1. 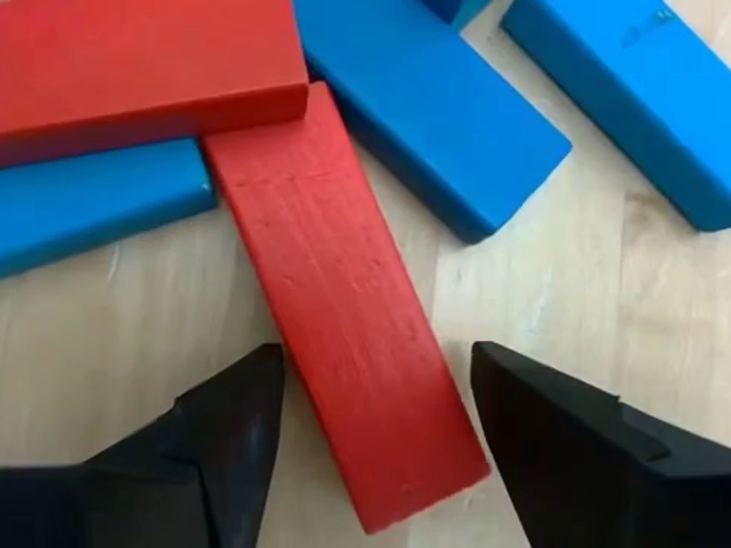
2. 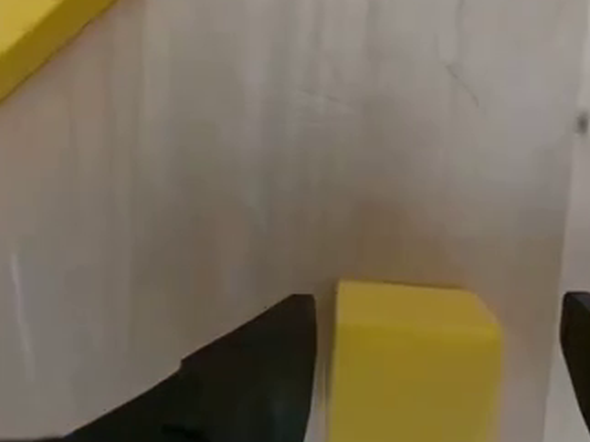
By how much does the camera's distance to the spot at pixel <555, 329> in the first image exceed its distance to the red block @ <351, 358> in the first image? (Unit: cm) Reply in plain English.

The extra depth of the spot at pixel <555, 329> in the first image over the red block @ <351, 358> in the first image is 2.3 centimetres.

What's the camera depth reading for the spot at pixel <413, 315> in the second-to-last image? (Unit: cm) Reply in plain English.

The picture puts the spot at pixel <413, 315> in the second-to-last image at a depth of 10.2 centimetres.

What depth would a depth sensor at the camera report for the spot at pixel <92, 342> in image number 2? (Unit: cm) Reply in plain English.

The spot at pixel <92, 342> in image number 2 has a depth from the camera of 13.2 centimetres.

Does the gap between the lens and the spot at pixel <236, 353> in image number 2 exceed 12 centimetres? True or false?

False.

